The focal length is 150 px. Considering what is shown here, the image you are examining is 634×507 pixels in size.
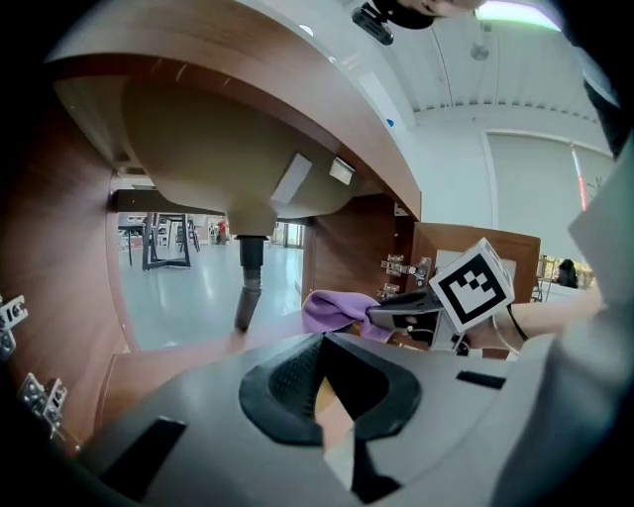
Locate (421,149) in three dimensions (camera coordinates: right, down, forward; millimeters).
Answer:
(1579, -1676, 1753)

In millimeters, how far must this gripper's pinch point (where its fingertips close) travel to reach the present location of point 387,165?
163

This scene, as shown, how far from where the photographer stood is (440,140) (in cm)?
152.6

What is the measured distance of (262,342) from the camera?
0.254 m

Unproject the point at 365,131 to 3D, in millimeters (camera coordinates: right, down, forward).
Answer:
(37, -101, 97)

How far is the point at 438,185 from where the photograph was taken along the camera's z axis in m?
1.696

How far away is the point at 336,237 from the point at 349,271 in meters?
0.115

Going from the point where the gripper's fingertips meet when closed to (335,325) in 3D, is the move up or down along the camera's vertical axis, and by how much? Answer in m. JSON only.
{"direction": "down", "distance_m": 0.064}

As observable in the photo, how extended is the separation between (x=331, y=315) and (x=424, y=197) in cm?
242.0

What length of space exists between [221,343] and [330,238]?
0.398 metres

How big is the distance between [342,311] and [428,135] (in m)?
2.929

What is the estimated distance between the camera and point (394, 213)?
33.1 cm

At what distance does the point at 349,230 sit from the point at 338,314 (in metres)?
0.258

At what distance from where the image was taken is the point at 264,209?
0.652 ft

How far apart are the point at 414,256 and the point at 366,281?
0.148 metres

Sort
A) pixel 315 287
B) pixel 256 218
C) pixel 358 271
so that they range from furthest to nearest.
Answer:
1. pixel 315 287
2. pixel 358 271
3. pixel 256 218

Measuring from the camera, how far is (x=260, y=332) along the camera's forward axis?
0.931ft

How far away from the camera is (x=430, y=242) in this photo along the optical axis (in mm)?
263

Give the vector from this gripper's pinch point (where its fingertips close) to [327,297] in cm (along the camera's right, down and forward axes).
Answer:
(0.6, 1.5, 13.8)

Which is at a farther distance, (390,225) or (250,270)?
(390,225)

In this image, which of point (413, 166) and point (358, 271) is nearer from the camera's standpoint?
point (358, 271)

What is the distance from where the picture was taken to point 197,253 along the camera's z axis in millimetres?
2253

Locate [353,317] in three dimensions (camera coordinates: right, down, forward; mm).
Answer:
(56, 100, 235)

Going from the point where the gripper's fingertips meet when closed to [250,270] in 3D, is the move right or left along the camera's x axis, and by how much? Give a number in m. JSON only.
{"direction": "left", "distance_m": 0.120}

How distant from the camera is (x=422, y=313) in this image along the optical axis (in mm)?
154

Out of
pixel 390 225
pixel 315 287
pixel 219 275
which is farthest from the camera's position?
pixel 219 275

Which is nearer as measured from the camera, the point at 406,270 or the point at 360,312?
the point at 360,312
